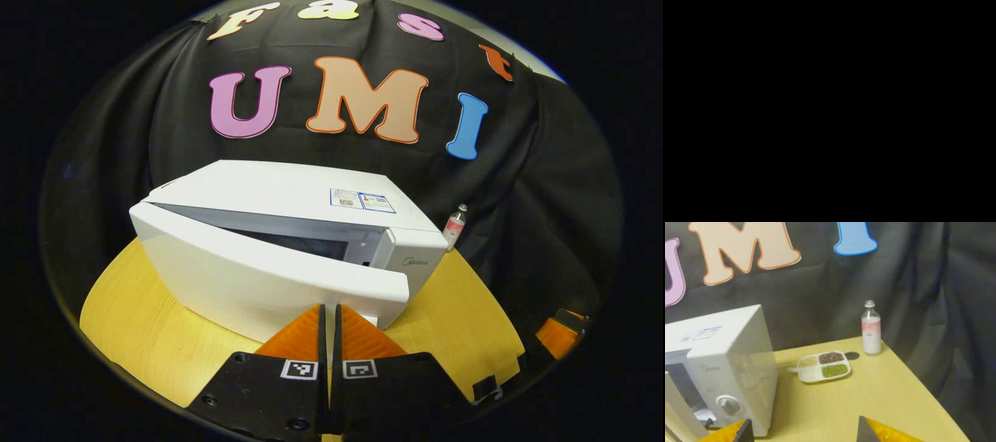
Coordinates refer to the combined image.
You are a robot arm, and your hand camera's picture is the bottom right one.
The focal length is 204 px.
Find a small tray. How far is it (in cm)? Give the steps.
Pixel: (821, 367)
Endpoints: (797, 372), (849, 362)
Size in the image = sqrt((849 - 797)^2 + (372 - 362)^2) = 53 px
True size: about 16.8 cm
Depth = focal length * true size / size in the image = 204 * 16.8 / 53 = 64.7 cm
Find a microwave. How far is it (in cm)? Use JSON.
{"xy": [711, 358], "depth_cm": 30.7}
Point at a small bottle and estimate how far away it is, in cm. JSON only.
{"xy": [870, 328], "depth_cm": 60.2}
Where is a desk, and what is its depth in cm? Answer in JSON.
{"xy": [833, 403], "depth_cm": 48.1}
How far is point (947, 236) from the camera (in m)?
0.566
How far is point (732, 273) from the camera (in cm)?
67.4
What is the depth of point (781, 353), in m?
0.792
